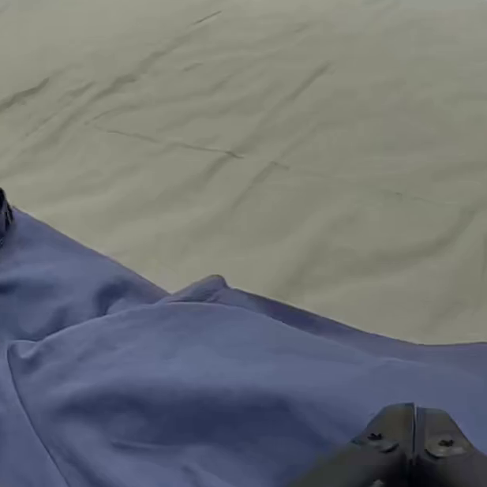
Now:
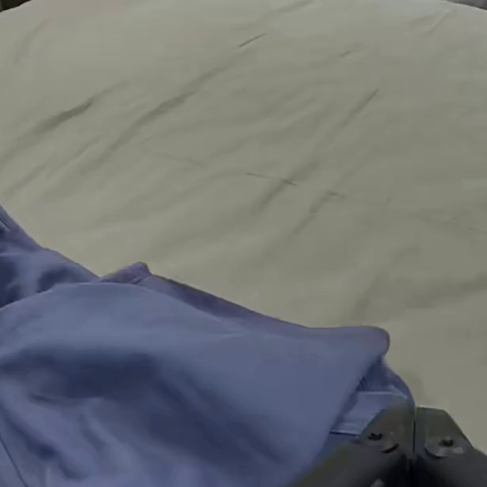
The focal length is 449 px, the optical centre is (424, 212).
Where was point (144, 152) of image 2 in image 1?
[93, 130]
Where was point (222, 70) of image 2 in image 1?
[176, 48]
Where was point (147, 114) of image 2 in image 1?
[98, 93]
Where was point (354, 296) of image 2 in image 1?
[294, 265]
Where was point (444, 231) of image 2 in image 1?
[389, 201]
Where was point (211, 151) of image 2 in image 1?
[160, 126]
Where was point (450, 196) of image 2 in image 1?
[396, 167]
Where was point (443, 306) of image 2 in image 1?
[384, 274]
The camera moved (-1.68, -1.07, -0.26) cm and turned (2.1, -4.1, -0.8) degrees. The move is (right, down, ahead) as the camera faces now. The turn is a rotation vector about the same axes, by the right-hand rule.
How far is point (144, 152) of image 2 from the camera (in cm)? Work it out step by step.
In image 1: (93, 130)
Lens distortion: too large to triangulate
Depth ≈ 34.7 cm
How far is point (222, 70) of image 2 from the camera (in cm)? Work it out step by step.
In image 1: (176, 48)
Lens distortion: too large to triangulate
Depth ≈ 50.1 cm
